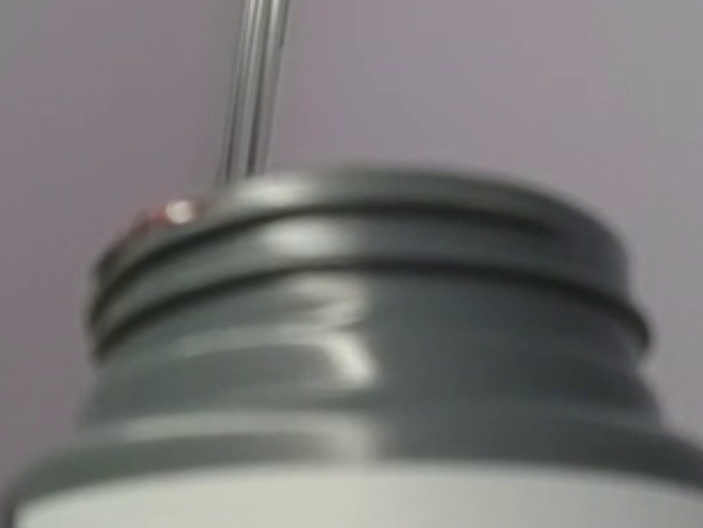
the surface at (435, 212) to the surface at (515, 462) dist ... 1.8 centimeters.
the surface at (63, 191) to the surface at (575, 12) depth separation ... 16.6 centimeters.
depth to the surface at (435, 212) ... 7.1 centimeters.
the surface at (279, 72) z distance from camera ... 105.4 centimeters.
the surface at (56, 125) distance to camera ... 95.7 centimeters.
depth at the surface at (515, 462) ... 6.0 centimeters.
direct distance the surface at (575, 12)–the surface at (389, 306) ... 77.7 centimeters.
